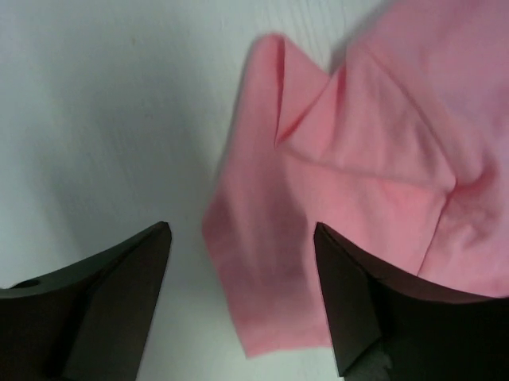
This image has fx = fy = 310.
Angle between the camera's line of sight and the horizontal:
77 deg
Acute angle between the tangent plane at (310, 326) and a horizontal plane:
3 deg
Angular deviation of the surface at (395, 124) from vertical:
60 deg
